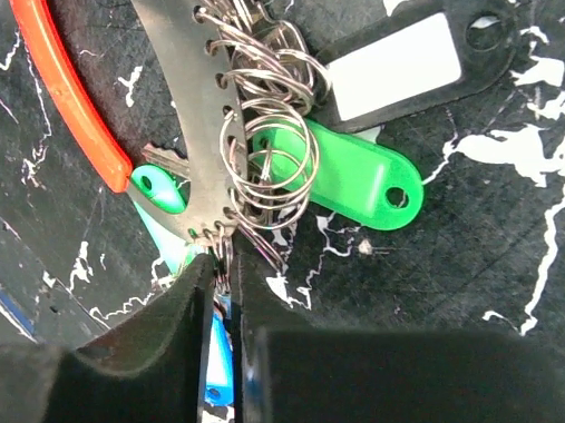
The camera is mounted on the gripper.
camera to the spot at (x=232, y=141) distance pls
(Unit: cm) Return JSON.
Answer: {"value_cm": 13}
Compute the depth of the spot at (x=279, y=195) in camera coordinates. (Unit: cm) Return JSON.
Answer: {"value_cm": 13}
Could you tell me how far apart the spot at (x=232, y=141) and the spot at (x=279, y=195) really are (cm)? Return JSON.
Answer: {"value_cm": 2}
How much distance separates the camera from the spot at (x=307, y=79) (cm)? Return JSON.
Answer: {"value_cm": 12}
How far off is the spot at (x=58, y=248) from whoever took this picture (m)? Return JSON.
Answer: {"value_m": 0.23}
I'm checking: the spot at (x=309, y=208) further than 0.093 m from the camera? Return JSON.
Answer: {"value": true}
